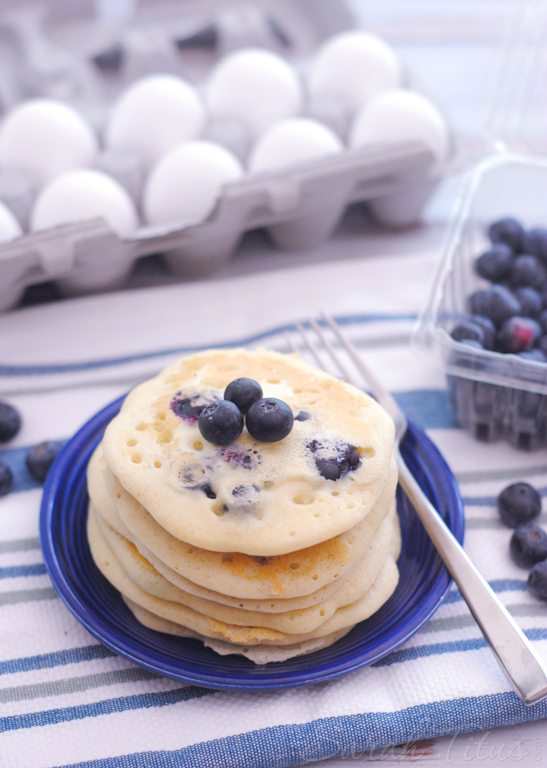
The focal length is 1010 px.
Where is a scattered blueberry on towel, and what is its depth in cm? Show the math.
Position in the image: (518, 505)
Edges: (502, 522), (534, 488)
Span in pixels = √((534 − 502)² + (522 − 488)²) = 47 px
Real span ≈ 1.7 cm
Distance from the camera = focal length × real span ÷ span in pixels = 1010 × 1.7 ÷ 47 = 36.5 cm
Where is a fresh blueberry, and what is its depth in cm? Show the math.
Position in the image: (495, 304)
Edges: (470, 302), (519, 306)
Span in pixels = √((519 − 470)² + (306 − 302)²) = 49 px
Real span ≈ 2.1 cm
Distance from the camera = focal length × real span ÷ span in pixels = 1010 × 2.1 ÷ 49 = 43.3 cm
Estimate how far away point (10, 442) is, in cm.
40.3
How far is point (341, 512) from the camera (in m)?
0.31
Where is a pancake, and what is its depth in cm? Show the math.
Position in the image: (225, 627)
Edges: (101, 572), (368, 616)
Span in pixels = √((368 − 101)² + (616 − 572)²) = 271 px
Real span ≈ 8.5 cm
Distance from the camera = focal length × real span ÷ span in pixels = 1010 × 8.5 ÷ 271 = 31.7 cm
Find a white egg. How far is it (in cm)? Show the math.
Position in the image: (84, 203)
Edges: (36, 200), (134, 206)
Span in pixels = √((134 − 36)² + (206 − 200)²) = 98 px
Real span ≈ 4.5 cm
Distance from the camera = focal length × real span ÷ span in pixels = 1010 × 4.5 ÷ 98 = 46.4 cm
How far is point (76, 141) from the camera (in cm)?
50.3
